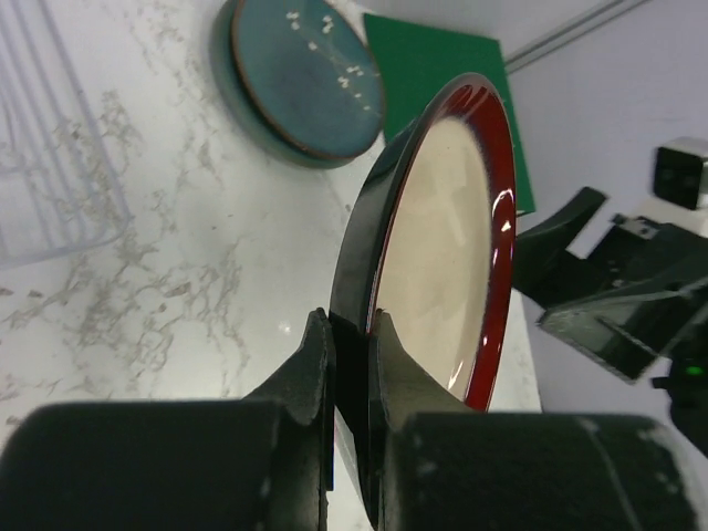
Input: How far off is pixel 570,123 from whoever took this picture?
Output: ~79.7 cm
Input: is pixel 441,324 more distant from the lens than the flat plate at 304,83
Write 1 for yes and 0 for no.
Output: 0
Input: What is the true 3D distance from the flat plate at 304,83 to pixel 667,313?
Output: ~43.9 cm
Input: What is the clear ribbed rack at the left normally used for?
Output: It is normally used for holding dishes, often while they dry.
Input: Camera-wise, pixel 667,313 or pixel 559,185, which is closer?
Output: pixel 667,313
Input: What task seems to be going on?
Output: Moving dishes, perhaps to a rack
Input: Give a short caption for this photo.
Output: Robot gripper holding a plate over a marbled surface
